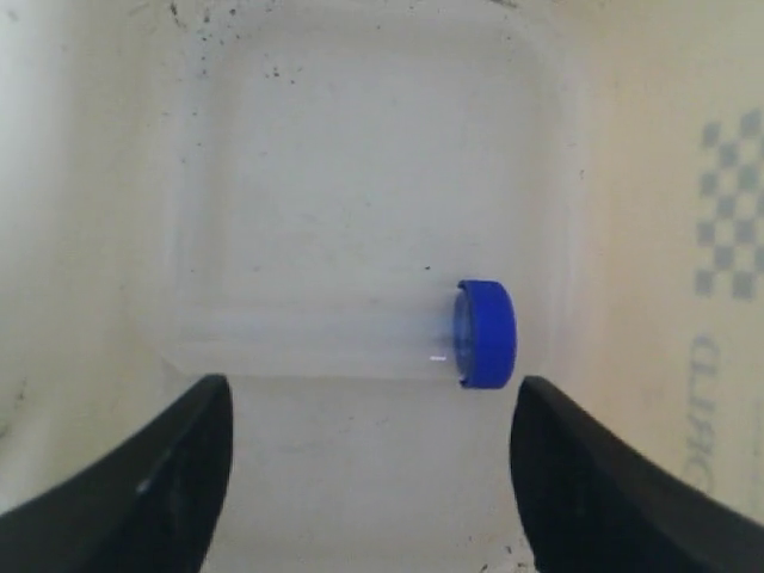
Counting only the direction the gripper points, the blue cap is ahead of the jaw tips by 63 mm.
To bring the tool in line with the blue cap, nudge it right.
